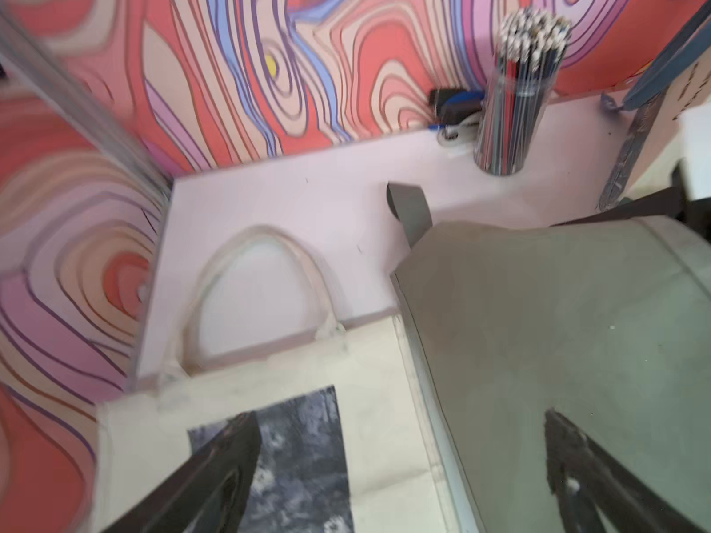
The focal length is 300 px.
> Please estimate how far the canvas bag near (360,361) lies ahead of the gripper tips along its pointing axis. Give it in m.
0.207 m
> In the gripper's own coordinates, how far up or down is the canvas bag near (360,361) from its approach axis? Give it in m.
down by 0.173 m
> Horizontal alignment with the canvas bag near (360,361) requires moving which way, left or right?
left
